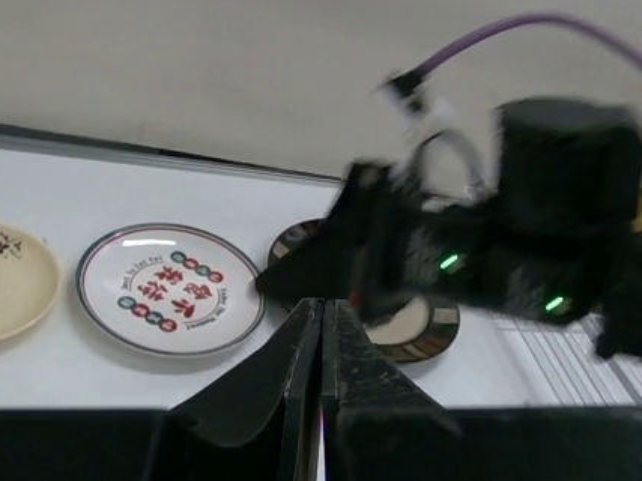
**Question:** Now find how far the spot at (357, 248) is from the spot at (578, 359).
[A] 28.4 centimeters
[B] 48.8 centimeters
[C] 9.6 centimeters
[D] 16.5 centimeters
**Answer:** B

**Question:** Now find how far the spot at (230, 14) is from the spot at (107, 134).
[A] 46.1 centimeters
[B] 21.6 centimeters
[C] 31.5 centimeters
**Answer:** B

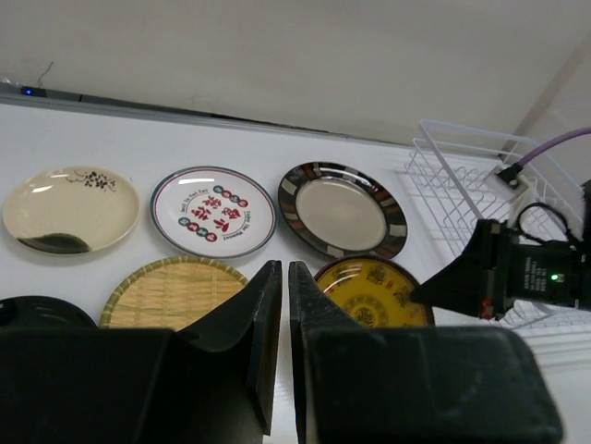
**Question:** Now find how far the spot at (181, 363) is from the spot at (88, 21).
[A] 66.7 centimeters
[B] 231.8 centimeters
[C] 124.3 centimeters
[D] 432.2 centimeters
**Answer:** A

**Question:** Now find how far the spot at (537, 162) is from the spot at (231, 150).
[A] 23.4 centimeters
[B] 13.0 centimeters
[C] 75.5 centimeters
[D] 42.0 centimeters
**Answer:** C

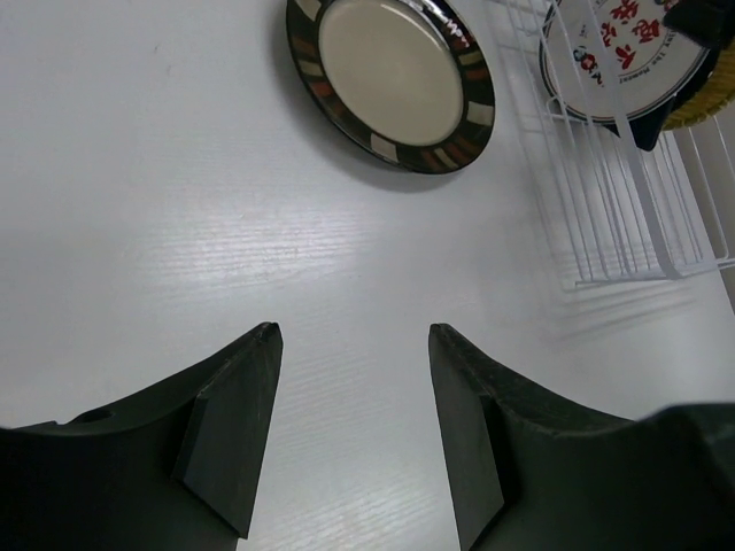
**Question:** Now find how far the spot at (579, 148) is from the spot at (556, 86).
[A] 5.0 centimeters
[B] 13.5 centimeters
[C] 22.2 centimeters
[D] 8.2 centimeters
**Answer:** D

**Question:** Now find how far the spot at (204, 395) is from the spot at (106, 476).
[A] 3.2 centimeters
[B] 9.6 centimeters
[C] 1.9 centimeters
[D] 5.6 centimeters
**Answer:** A

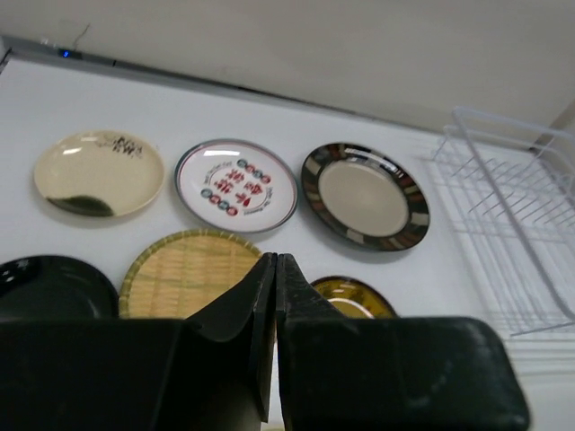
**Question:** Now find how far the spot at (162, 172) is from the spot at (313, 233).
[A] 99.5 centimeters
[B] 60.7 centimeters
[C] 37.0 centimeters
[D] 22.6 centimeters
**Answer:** D

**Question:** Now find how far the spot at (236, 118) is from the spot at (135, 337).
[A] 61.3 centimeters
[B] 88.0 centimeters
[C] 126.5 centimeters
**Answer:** A

